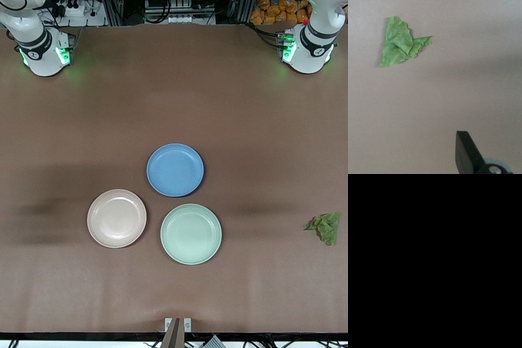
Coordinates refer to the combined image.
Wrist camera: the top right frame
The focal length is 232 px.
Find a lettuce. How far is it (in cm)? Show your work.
Pixel: (402, 43)
Opposite edges: (384, 40), (423, 46)
Span in pixels = √((423 − 384)² + (46 − 40)²) = 39 px
Physical span ≈ 8.6 cm
Distance from the camera = focal length × physical span / span in pixels = 232 × 8.6 / 39 = 51.2 cm
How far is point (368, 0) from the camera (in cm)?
50.1
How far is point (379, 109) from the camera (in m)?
0.528
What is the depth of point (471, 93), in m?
0.508
